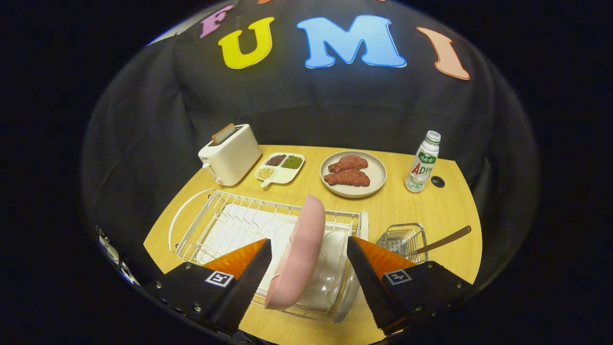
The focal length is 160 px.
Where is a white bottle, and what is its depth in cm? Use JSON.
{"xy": [422, 163], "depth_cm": 30.7}
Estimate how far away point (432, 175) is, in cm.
41.3
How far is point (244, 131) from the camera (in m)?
0.504
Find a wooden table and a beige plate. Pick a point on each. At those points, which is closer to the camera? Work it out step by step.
Wooden table: at (431, 211), depth ≈ 31.5 cm
Beige plate: at (369, 161), depth ≈ 49.6 cm
Compare the depths: 31.5 < 49.6
Closer to the camera: wooden table
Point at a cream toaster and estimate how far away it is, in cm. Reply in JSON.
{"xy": [232, 155], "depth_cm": 46.5}
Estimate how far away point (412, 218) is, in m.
0.315
